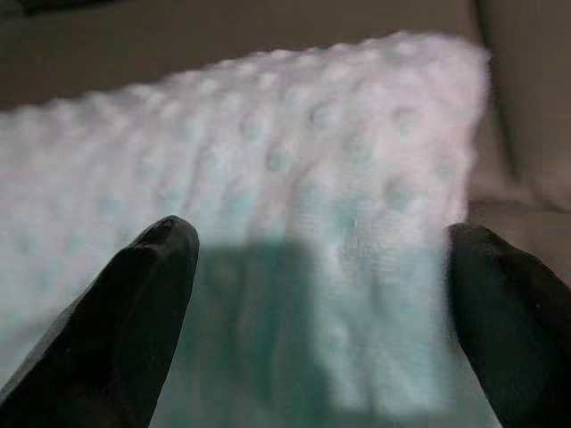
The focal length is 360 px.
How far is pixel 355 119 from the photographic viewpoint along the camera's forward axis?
0.115 m

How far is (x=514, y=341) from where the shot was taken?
0.069m

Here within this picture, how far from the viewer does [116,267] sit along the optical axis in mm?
73

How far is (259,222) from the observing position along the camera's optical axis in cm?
11.2

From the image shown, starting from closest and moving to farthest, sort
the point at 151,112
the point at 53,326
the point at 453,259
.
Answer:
1. the point at 53,326
2. the point at 453,259
3. the point at 151,112

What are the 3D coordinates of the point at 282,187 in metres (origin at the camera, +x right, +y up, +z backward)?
(-0.001, 0.007, -0.115)

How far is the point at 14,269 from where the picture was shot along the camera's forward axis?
13.2 centimetres

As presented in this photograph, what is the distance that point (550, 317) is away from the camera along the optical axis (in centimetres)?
6.4

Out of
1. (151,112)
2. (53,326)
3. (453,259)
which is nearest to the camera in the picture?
(53,326)

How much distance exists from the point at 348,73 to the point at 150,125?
0.079 meters

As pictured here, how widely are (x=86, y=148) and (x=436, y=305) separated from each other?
0.458 ft

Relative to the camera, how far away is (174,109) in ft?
0.474

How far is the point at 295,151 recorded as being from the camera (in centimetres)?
11.8

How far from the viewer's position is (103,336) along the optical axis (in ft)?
0.197

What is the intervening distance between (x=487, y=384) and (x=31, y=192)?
163 millimetres

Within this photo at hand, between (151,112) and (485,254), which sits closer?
(485,254)

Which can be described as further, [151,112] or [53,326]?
[151,112]

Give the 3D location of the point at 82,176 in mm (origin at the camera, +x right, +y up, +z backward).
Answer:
(-80, 13, -140)

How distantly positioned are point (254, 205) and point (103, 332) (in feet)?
0.209

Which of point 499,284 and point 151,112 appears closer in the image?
point 499,284

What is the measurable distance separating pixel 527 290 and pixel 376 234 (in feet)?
0.117

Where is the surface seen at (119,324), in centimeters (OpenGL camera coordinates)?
(-2.9, -2.0, -6.2)
